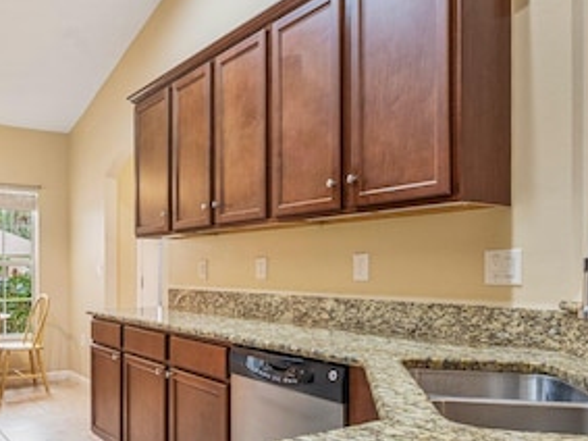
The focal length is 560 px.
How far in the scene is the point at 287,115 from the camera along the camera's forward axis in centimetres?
253

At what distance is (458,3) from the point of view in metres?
2.03

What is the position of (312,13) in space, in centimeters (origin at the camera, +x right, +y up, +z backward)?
(5, 83, -247)

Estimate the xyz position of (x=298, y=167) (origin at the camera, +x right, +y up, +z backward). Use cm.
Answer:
(0, 21, -247)

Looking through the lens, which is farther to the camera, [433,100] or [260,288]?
[260,288]

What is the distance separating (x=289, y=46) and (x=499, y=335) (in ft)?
4.75

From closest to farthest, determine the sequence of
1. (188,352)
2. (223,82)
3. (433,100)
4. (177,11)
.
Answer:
(433,100), (188,352), (223,82), (177,11)

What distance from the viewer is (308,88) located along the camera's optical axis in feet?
8.04

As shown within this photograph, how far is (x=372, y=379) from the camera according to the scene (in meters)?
1.43

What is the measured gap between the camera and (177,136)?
3.21m

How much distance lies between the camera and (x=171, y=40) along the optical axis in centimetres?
401

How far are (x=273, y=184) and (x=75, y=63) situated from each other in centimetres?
287

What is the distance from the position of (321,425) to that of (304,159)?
1.12 m

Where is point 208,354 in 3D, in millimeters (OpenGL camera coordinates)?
(-371, -576, -2326)

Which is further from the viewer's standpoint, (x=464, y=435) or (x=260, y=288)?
(x=260, y=288)

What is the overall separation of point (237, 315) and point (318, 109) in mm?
1295

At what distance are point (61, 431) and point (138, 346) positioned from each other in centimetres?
138

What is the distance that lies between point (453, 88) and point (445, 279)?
27.9 inches

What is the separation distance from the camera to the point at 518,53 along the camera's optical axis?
7.09 feet

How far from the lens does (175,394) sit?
8.24 feet

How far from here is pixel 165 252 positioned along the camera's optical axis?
13.9 ft

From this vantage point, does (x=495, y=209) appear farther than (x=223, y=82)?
No

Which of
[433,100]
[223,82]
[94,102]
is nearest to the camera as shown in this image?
[433,100]
